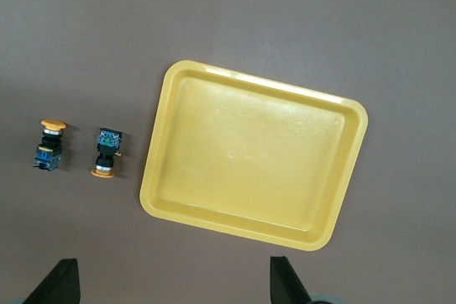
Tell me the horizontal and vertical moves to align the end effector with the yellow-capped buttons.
Left by 8.8 inches, up by 0.5 inches
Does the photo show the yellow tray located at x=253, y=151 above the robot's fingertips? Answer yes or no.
Yes
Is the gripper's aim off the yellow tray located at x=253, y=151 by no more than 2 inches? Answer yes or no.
No
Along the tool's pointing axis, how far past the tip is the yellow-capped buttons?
About 14.8 inches
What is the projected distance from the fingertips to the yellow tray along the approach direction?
About 15.5 inches
